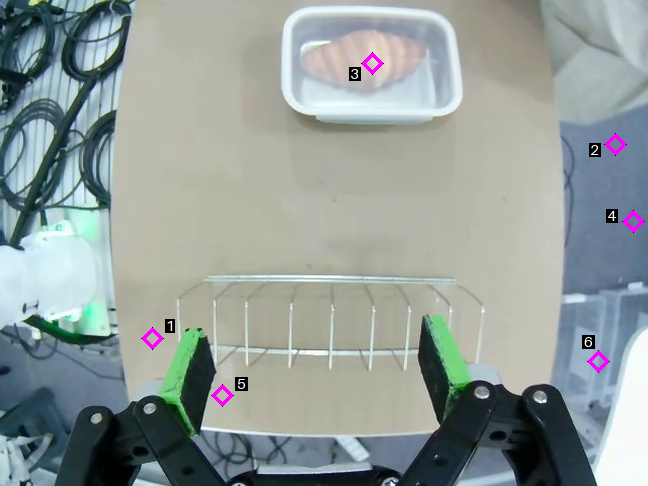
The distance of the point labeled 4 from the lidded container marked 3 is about 157.2 centimeters.
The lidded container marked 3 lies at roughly 36.9 centimeters from the camera.
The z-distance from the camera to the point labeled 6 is 121.4 centimeters.
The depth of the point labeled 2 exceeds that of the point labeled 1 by 79.7 centimeters.
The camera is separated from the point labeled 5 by 43.7 centimeters.
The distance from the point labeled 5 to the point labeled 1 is 11.9 centimeters.
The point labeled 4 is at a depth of 123.4 centimeters.
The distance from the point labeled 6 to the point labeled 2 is 95.4 centimeters.
